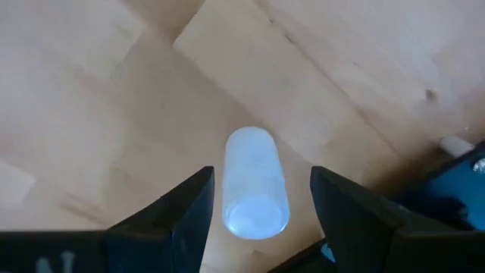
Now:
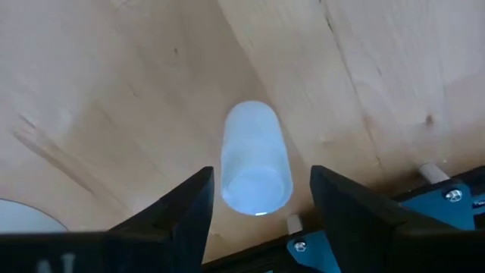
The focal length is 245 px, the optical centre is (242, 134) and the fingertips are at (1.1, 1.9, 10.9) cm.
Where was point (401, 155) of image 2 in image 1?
[413, 135]
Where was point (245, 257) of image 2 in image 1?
[289, 267]
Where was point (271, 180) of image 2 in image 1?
[268, 206]
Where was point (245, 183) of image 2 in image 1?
[245, 212]
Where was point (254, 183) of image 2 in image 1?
[253, 211]
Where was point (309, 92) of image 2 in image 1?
[294, 103]
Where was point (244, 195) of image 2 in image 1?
[246, 225]
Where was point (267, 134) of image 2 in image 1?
[258, 159]
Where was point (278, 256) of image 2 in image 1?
[315, 264]
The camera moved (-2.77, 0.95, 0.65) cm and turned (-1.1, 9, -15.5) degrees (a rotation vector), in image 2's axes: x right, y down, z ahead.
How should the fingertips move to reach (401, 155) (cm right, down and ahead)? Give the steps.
In image 1: (413, 135)
Lens distortion: small
With the camera's turn undone = (413, 135) rotated by (1.1, -9, 15.5) degrees = (356, 167)
Parallax in x = 356 - 401 = -45 px
Pixels from centre = 356 - 242 = 114 px
Depth = (focal length × move right - pixels from centre × move ahead) / parallax = (245 × (-2.77) - 114 × 0.65) / (-45) = (-678.65 - 74.1) / (-45) = -752.75 / (-45) = 16.7 cm
Right of the camera ≈ 11.0 cm
Down from the camera ≈ 1.4 cm
Offset = (right, down, depth) - fingertips = (11.0, 1.4, 16.7) - (1.1, 1.9, 10.9) = (9.9, -0.5, 5.8) cm
Would the fingertips close on that exact spot? no
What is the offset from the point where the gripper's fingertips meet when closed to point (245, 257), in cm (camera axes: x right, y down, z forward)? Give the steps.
In image 1: (289, 267)
Lens distortion: small
With the camera's turn undone = (289, 267) rotated by (1.1, -9, 15.5) degrees = (214, 263)
Parallax in x = 214 - 245 = -31 px
Pixels from centre = 214 - 242 = -28 px
Depth = (focal length × move right - pixels from centre × move ahead) / parallax = (245 × (-2.77) - (-28) × 0.65) / (-31) = (-678.65 - (-18.2)) / (-31) = -660.45 / (-31) = 21.3 cm
Right of the camera = (x - centre x) × depth / focal length = (245 - 242) × 21.3 / 245 = 0.3 cm
Down from the camera = (y - centre y) × depth / focal length = (257 - 134) × 21.3 / 245 = 10.7 cm
Offset = (right, down, depth) - fingertips = (0.3, 10.7, 21.3) - (1.1, 1.9, 10.9) = (-0.8, 8.8, 10.4) cm
Would the fingertips close on that exact spot? no
